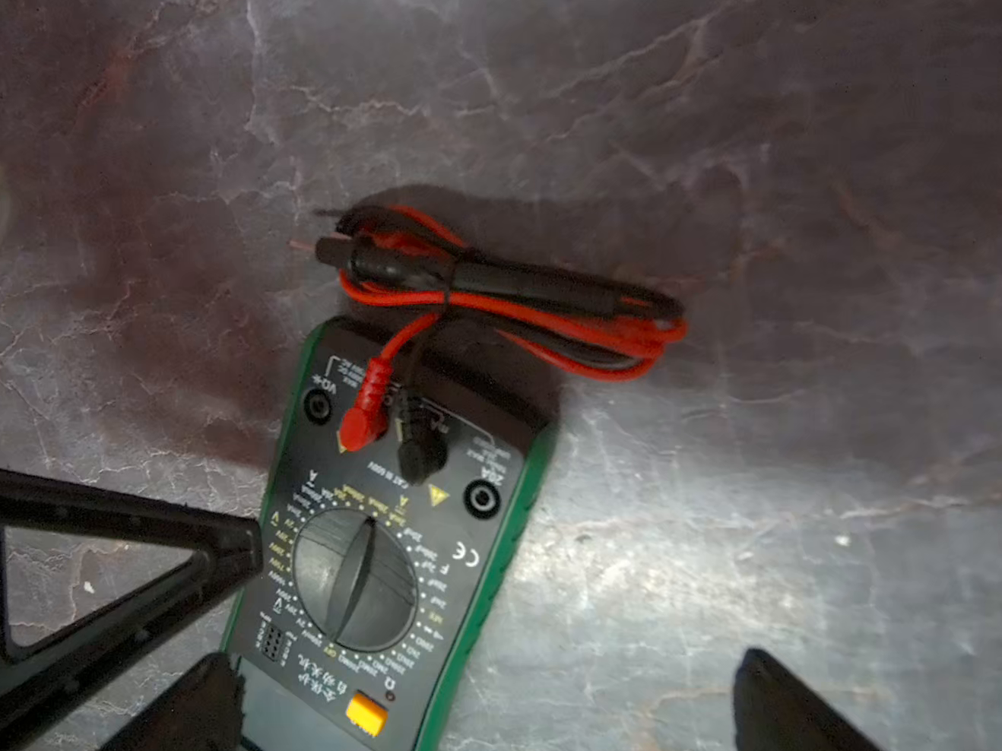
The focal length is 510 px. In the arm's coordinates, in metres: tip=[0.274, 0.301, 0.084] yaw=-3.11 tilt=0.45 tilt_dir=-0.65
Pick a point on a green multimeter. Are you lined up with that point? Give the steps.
Green multimeter: pixel (352, 632)
Going straight down, the gripper lands at: (562, 524)
Offset right in the image ≈ -0.060 m
Offset up in the image ≈ -0.032 m
Image right, in the arm's axes = (cos(yaw), sin(yaw)) = (cos(-3.11), sin(-3.11)) = (-1.000, -0.032)
Image up, in the arm's axes = (-sin(yaw), cos(yaw)) = (0.032, -1.000)
Move = offset right * image right + offset up * image up = -0.060 * (-1.000, -0.032) + (-0.032) * (0.032, -1.000) = (0.059, 0.034) m
Target = tip + move = (0.274, 0.301) + (0.059, 0.034) = (0.333, 0.335) m
Distance to move = sqrt(0.059^2 + 0.034^2) = 0.068 m
Lined up (within 0.02 m)? 0.068 >= 0.02, so no
